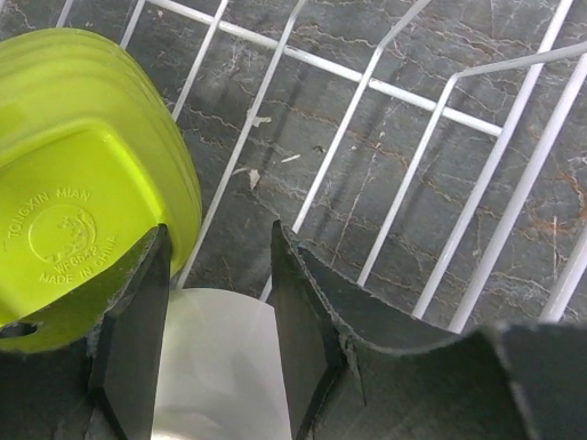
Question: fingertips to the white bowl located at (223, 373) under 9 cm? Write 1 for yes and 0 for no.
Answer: 1

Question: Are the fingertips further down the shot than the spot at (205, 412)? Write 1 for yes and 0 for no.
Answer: 0

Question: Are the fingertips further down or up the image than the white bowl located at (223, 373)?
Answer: up

